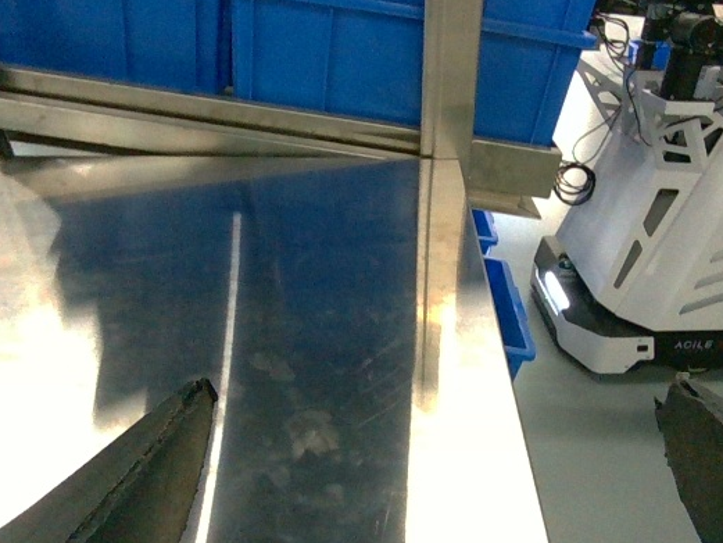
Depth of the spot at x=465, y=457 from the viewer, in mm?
It's roughly 302 mm from the lens.
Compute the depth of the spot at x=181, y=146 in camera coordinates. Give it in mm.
It's 743 mm away.
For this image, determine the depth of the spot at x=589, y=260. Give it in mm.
Depth: 1561 mm.
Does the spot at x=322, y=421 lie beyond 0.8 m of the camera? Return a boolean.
false
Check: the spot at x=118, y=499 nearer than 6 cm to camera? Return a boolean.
false
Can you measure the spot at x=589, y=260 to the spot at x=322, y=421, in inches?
~55 in
